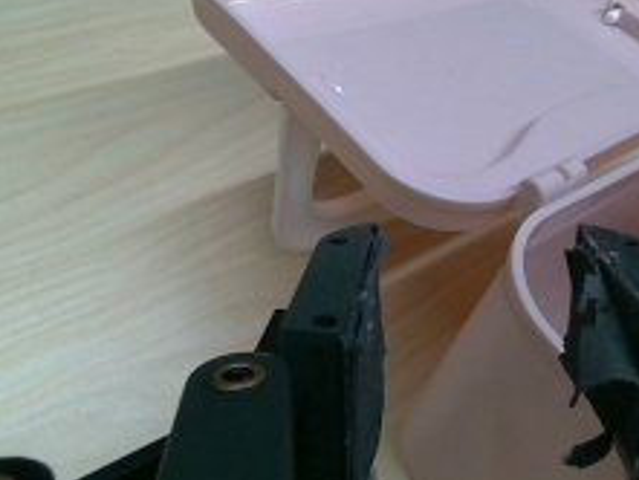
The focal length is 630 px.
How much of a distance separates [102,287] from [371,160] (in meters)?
0.142

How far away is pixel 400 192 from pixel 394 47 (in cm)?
10.1

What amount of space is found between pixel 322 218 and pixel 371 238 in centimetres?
16.2

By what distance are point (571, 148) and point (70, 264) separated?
198 millimetres

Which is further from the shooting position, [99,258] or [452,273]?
[452,273]

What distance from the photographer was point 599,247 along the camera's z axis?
9.3cm

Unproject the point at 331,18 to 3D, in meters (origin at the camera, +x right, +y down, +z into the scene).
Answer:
(0.005, -0.088, 0.252)

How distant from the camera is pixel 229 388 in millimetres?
71

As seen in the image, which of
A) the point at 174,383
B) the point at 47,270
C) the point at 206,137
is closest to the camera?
the point at 174,383

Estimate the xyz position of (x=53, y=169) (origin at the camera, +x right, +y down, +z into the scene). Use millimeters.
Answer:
(-114, -31, 294)

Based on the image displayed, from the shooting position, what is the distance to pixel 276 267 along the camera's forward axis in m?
0.283

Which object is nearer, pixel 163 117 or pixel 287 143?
pixel 287 143

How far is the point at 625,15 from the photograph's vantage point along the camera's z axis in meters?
0.283

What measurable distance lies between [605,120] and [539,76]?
43 millimetres

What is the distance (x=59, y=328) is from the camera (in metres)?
0.251

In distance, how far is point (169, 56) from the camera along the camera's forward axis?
0.350 m

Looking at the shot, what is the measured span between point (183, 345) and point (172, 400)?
0.89 inches

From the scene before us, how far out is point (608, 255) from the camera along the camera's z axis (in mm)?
89

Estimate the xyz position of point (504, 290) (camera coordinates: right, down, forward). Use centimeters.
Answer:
(4.4, 1.2, 14.4)

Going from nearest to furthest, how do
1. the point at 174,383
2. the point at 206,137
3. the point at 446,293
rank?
the point at 174,383 → the point at 446,293 → the point at 206,137

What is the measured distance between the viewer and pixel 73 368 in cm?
24.3

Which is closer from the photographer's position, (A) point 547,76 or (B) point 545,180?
(B) point 545,180

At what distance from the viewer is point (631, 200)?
0.642ft
